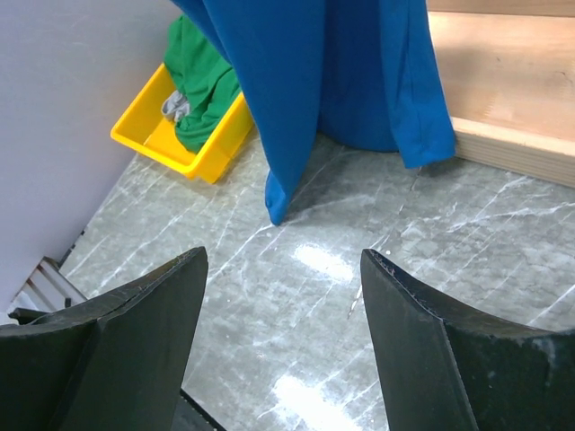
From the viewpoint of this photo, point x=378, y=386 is 0.343 m away.
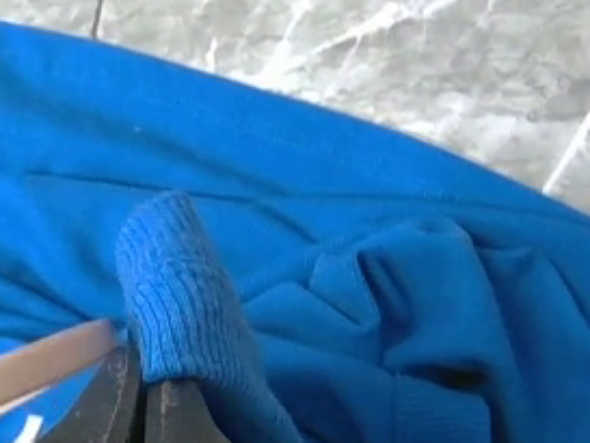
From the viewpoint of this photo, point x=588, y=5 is 0.284 m away.
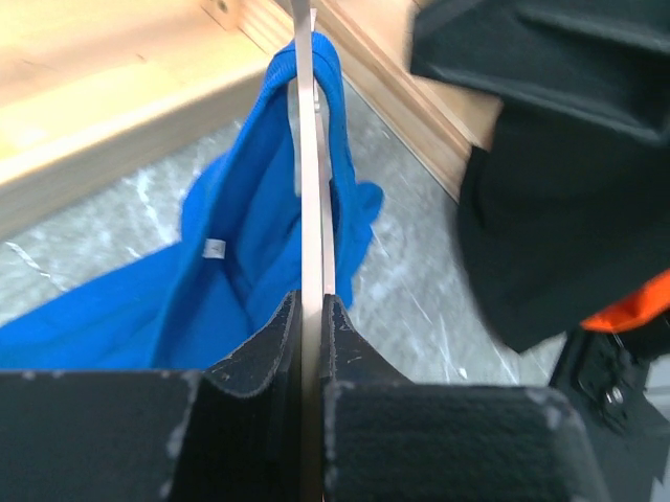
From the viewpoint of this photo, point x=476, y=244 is 0.384 m away.
